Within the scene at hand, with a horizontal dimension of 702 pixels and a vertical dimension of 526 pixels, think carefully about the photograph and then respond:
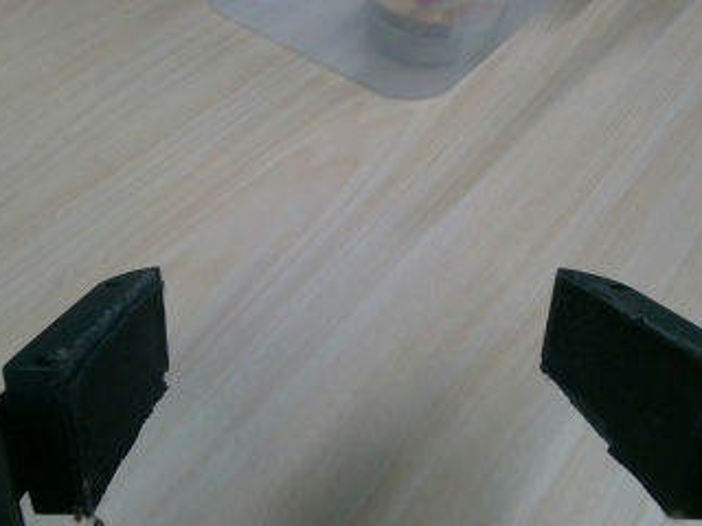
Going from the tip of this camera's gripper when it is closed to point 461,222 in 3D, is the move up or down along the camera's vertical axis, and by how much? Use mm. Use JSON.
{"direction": "up", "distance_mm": 23}

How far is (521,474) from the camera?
0.148m

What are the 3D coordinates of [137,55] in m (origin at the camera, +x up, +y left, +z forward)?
(0.120, 0.123, 0.263)

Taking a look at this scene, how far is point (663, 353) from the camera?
7.6 centimetres

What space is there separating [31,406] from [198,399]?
0.335ft

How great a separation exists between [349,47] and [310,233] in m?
0.128

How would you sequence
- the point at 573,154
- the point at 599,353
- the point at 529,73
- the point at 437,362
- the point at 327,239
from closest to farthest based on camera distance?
the point at 599,353 → the point at 437,362 → the point at 327,239 → the point at 573,154 → the point at 529,73

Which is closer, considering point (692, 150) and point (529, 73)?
point (692, 150)

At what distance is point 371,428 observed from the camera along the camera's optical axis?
15.5 centimetres

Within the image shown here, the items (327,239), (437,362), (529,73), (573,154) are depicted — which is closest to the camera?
(437,362)

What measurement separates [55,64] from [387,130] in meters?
0.197

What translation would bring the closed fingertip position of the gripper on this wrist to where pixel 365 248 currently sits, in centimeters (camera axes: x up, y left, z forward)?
(1.2, -0.4, 7.9)

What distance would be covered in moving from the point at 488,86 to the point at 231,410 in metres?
0.197

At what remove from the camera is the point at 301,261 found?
18.9cm

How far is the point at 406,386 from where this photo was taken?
0.162m

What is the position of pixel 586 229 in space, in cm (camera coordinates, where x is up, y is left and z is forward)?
(1.4, -9.4, 19.7)

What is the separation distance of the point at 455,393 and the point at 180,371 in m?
0.095

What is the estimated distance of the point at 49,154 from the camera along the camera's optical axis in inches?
8.70

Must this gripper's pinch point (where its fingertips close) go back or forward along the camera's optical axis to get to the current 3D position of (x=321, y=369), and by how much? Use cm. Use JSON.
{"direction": "forward", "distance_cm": 5.2}

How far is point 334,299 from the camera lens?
0.180 m

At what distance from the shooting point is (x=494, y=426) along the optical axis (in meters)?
0.156

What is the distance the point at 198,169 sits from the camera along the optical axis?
21.5cm

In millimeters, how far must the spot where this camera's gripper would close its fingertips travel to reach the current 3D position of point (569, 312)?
45

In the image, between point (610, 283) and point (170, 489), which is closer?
point (610, 283)

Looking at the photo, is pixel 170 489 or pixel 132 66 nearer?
pixel 170 489

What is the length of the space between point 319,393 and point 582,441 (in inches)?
3.30

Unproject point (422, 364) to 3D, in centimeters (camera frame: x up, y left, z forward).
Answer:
(-3.5, -2.4, 16.6)
